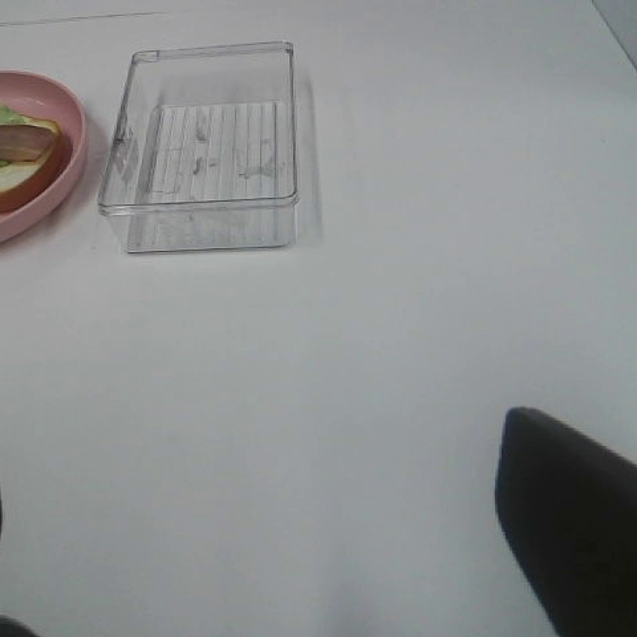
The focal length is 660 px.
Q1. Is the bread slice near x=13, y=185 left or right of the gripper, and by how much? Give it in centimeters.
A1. 15.5 cm to the left.

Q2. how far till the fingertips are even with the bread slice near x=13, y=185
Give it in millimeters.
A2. 386 mm.

